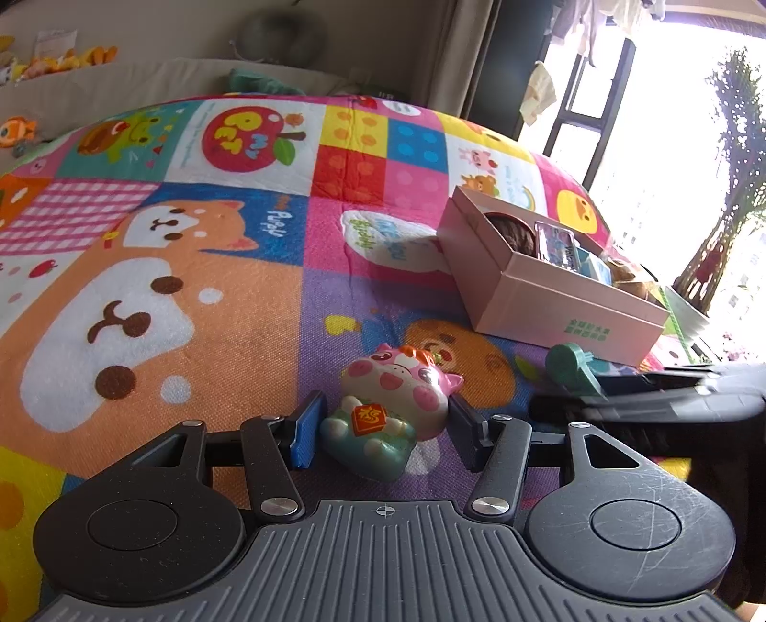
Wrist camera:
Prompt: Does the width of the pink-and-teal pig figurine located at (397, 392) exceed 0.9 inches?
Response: yes

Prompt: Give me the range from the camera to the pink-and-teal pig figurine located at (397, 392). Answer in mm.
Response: 133 millimeters

